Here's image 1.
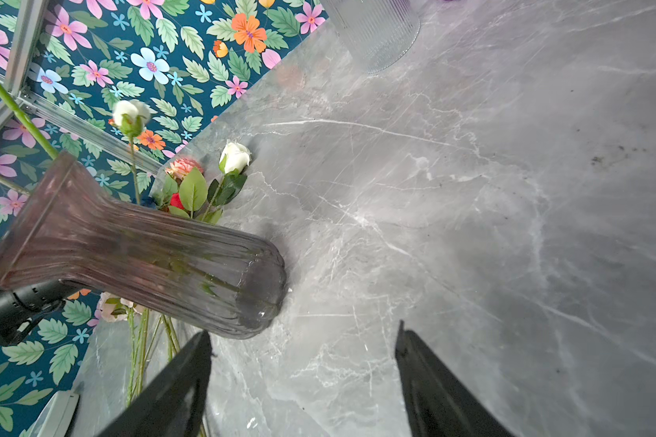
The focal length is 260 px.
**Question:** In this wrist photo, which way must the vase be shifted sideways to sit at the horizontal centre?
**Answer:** right

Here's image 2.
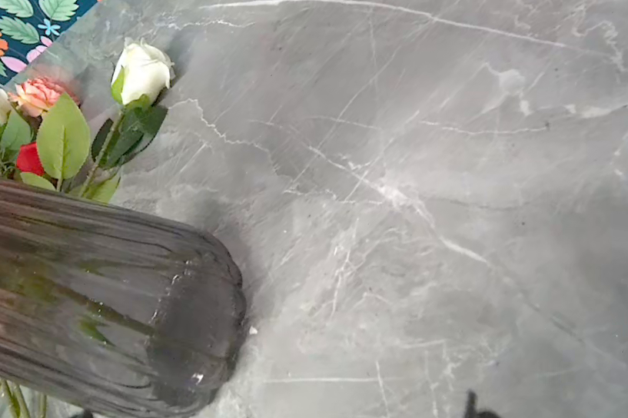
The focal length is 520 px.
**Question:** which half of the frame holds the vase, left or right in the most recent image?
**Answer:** left

